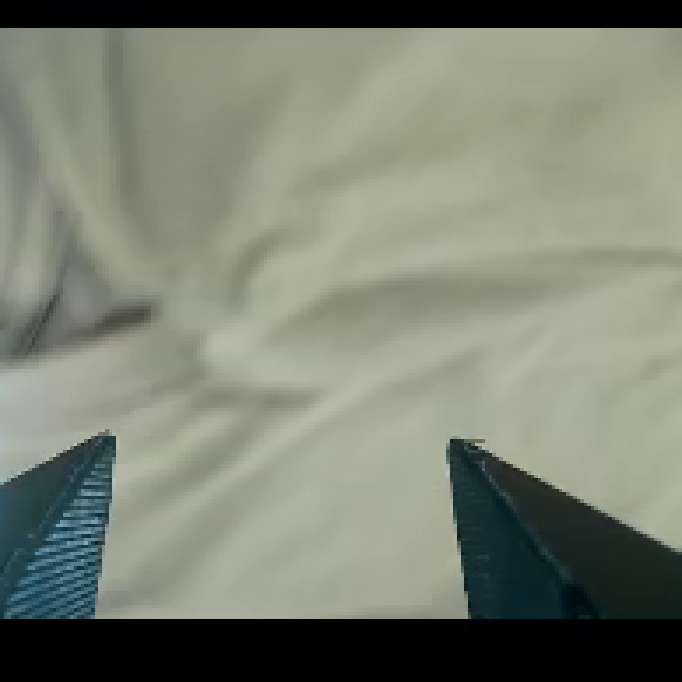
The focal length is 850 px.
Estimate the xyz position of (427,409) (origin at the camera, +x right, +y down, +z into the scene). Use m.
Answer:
(0.026, 0.021, 0.256)

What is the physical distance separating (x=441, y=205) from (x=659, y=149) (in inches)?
2.37

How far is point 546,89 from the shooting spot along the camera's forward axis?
208 millimetres

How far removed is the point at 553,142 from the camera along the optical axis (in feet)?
0.710

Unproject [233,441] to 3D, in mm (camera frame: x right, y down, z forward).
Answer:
(-31, 29, 243)

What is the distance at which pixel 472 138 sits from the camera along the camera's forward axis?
210mm

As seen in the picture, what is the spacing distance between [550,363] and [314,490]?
8.1cm

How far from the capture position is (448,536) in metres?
0.291

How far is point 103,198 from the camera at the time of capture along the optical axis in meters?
0.194

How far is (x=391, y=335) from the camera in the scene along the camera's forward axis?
0.237 metres

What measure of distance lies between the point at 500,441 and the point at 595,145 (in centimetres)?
9.8

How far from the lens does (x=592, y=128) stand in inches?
8.56

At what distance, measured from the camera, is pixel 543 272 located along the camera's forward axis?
0.239m

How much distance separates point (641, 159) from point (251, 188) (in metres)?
0.104

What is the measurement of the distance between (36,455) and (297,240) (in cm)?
9.4

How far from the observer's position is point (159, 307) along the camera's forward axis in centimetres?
21.3

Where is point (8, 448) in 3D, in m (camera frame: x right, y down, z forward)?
(-0.090, 0.029, 0.225)

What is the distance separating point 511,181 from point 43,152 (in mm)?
115
